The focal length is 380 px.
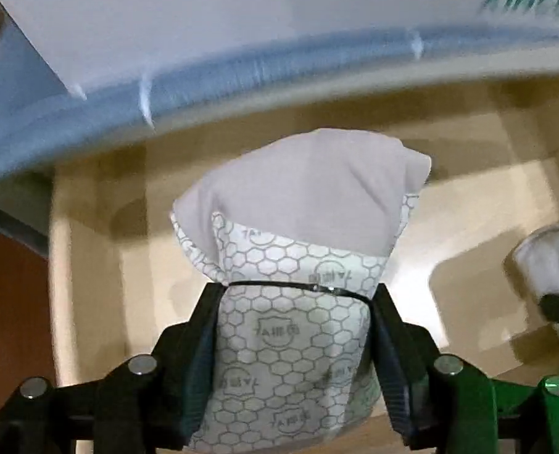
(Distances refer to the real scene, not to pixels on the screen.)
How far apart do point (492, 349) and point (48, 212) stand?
0.34 m

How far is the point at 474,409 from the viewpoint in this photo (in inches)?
2.47

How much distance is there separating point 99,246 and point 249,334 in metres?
0.20

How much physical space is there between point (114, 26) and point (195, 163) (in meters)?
0.17

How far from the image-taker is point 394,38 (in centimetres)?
15.5

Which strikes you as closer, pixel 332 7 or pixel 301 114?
pixel 332 7

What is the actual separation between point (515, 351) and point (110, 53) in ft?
1.06

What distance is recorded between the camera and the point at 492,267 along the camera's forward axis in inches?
10.20

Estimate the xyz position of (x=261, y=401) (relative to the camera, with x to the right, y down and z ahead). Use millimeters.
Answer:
(-5, 48, 96)

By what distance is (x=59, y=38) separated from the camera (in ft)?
0.42

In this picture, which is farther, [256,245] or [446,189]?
[446,189]

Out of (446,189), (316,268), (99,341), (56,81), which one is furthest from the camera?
(446,189)

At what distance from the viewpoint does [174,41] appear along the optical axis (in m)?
0.15

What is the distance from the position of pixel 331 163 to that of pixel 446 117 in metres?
0.24

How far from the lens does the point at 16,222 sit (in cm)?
21.6

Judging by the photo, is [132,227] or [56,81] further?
[132,227]

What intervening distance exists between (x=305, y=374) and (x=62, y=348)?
0.562ft

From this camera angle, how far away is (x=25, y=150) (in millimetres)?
153

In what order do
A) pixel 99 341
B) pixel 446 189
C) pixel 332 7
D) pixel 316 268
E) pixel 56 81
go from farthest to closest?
1. pixel 446 189
2. pixel 99 341
3. pixel 56 81
4. pixel 332 7
5. pixel 316 268

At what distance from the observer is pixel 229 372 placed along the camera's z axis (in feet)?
0.32

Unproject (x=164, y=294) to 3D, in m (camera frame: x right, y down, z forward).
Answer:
(-0.086, 0.052, 0.273)

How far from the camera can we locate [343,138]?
113 millimetres

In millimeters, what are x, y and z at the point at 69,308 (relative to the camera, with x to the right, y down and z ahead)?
(-127, 52, 202)
